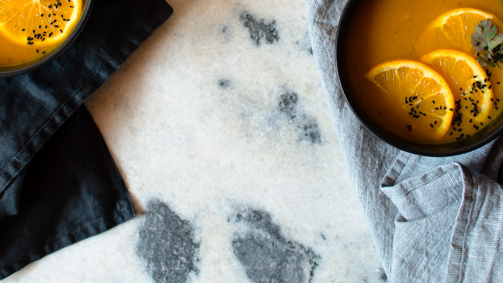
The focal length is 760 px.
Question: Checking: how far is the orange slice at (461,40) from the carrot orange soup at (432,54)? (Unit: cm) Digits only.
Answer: 2.3

